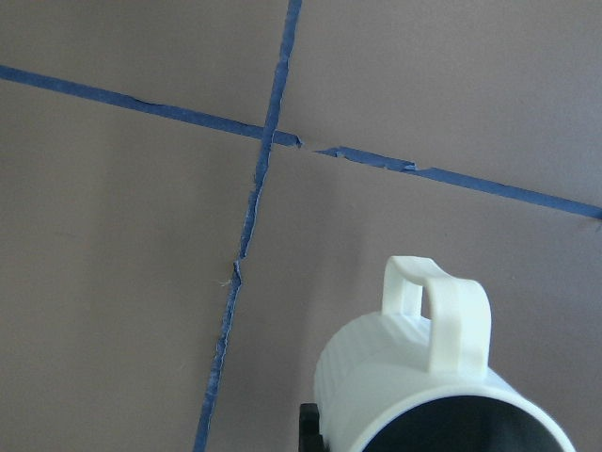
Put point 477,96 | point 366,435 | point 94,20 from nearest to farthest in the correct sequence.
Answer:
point 366,435, point 94,20, point 477,96

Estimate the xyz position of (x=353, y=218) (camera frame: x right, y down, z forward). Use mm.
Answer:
(43, -8, 365)

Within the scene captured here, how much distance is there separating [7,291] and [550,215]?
0.46 metres

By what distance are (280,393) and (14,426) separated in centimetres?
22.2

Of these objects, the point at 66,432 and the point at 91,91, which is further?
the point at 66,432

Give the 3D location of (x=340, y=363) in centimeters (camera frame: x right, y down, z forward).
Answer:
(2.0, 6.8, 22.1)

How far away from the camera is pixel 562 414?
0.40 m

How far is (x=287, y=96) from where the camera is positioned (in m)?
0.35

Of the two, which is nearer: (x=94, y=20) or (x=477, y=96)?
(x=94, y=20)

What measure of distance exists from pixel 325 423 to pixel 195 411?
0.701ft

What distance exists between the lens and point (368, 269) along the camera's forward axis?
1.216 feet

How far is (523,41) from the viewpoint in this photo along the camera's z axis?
1.186 feet

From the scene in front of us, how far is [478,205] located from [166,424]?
1.061ft

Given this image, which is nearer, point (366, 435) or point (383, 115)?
point (366, 435)

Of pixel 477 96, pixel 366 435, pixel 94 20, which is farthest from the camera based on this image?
pixel 477 96

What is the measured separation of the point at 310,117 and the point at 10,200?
0.25m

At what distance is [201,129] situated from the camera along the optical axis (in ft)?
1.15

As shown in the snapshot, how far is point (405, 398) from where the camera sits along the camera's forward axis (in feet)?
0.54

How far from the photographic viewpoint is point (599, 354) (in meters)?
0.39

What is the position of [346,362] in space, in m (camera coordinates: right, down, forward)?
(0.022, 0.066, 0.218)

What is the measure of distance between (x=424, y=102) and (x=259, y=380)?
271mm

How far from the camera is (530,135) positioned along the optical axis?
1.213 feet

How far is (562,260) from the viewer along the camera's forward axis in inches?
15.05
